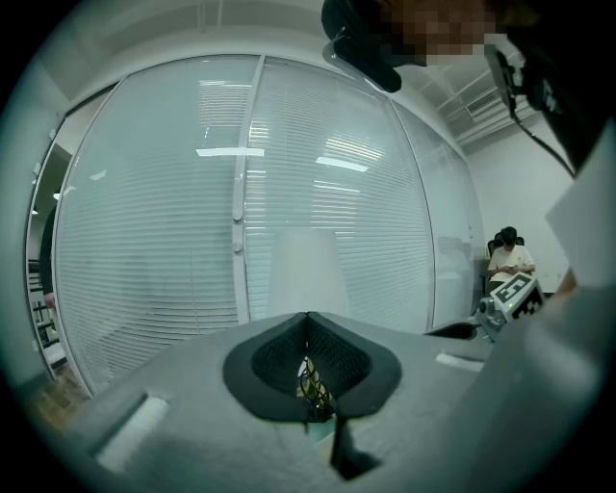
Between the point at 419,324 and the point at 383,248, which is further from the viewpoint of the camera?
the point at 419,324

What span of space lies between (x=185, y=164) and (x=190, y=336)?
0.586m

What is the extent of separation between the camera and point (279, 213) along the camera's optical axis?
481mm

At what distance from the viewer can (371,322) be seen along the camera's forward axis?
22.43 inches

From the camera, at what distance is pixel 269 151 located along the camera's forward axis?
0.485m

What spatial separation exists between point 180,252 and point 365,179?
2.580 ft

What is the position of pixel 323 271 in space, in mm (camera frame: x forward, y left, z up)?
(205, -21, -38)

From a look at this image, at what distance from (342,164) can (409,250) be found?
565 mm

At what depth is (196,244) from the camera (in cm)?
38.7

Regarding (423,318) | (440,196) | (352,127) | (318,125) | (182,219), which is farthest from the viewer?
(440,196)

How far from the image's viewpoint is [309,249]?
20.3 centimetres

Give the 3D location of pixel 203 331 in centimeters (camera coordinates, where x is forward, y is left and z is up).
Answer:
(36.5, 33.8, -28.1)

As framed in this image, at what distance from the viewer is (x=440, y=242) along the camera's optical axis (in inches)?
32.40

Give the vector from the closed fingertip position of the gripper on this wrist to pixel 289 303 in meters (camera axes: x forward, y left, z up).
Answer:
(0.080, 0.035, -0.028)

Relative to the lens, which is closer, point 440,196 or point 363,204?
point 363,204

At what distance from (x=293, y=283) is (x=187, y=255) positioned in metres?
0.399

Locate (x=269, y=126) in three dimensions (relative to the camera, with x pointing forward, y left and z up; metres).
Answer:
(0.493, 0.161, 0.489)

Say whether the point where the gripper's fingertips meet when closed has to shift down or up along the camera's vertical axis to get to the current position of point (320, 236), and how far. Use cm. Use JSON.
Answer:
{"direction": "up", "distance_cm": 6.5}

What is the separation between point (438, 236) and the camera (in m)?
0.817

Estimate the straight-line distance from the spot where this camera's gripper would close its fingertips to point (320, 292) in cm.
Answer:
8.6

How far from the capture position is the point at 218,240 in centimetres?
41.1

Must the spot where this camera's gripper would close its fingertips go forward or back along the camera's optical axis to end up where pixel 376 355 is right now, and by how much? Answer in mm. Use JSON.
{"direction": "back", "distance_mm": 62}

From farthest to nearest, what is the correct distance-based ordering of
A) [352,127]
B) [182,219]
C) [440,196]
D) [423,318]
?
[440,196] > [423,318] > [352,127] > [182,219]

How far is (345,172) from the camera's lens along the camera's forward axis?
23.14 inches

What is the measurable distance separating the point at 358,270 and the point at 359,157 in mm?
537

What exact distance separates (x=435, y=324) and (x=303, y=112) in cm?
153.4

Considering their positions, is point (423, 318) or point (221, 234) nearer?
point (221, 234)
